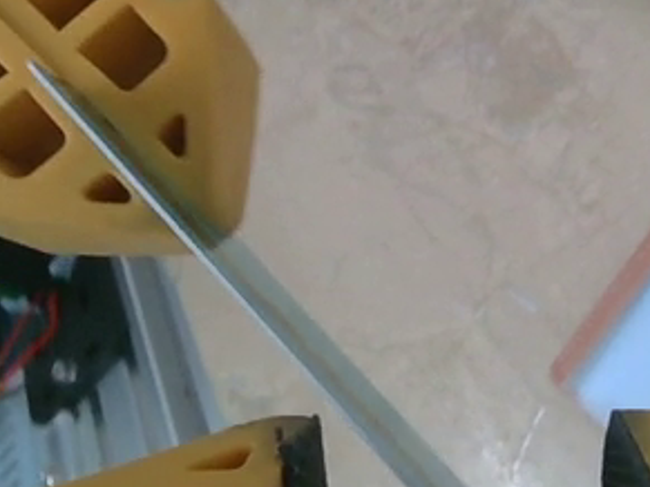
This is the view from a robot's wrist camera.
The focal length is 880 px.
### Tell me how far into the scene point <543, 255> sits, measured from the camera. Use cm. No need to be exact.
about 31 cm

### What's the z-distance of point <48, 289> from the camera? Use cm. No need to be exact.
about 51 cm

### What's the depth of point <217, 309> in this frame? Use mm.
about 429 mm

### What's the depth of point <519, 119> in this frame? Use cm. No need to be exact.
about 34 cm

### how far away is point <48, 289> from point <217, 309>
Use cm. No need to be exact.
about 13 cm

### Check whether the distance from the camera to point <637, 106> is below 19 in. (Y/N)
Y

